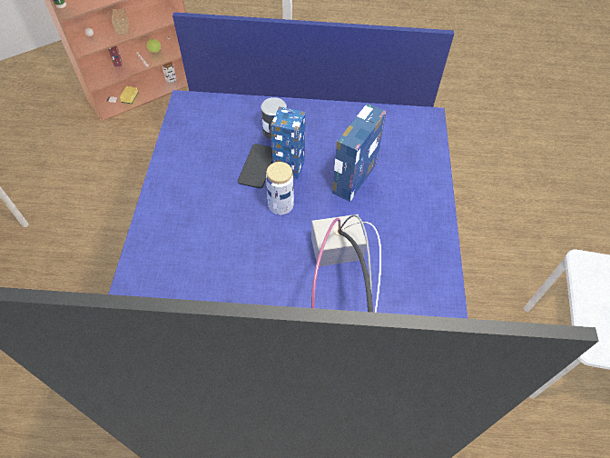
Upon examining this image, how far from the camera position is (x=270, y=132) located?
1.54m

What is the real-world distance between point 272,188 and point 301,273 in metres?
0.23

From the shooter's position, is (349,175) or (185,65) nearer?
(349,175)

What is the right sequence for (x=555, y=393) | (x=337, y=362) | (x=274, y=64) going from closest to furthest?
(x=337, y=362) < (x=274, y=64) < (x=555, y=393)

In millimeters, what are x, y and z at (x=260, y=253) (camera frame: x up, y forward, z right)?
(-65, 1351, -114)

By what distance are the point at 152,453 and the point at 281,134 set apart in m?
1.02

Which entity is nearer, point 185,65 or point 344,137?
point 344,137

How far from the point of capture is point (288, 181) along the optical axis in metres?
1.31

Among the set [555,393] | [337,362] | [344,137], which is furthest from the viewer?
[555,393]

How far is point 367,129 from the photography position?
1.31 m

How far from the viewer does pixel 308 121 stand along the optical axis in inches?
63.87

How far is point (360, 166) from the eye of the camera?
137.7 cm

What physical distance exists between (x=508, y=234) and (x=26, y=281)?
221.0cm

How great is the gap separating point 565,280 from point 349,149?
1.56m

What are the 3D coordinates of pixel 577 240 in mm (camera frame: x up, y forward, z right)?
(-54, 2459, 1308)

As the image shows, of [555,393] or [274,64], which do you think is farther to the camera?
[555,393]

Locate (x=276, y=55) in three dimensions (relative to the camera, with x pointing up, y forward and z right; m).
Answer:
(0.587, 1.767, -0.097)

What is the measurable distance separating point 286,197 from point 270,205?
62mm

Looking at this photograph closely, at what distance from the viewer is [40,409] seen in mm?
2002

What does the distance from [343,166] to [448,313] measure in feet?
1.49

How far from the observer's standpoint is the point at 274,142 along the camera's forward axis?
1391 millimetres

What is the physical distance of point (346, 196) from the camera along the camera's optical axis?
143.9 centimetres

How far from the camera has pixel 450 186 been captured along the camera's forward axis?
148.4cm
